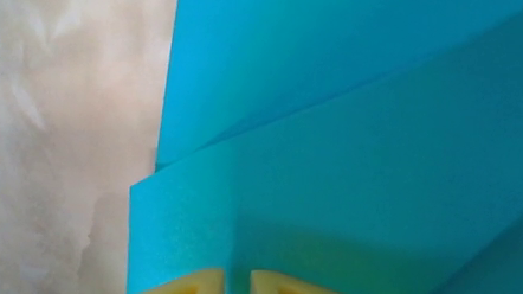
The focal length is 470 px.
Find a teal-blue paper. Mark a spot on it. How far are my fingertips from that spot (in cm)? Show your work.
Where the fingertips would meet: pixel (241, 290), depth: about 9.3 cm
Teal-blue paper: pixel (370, 192), depth: about 7.2 cm
Forward = object depth - fingertip depth = 7.2 - 9.3 = -2.1 cm
Right of the fingertips: about 2.0 cm
Down from the fingertips: about -2.3 cm
Distance = sqrt(forward^2 + right^2 + down^2) = sqrt((-2.1)^2 + 2.0^2 + (-2.3)^2) = 3.7 cm
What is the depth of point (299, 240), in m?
0.082
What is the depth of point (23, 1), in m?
0.125
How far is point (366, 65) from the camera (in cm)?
6.8
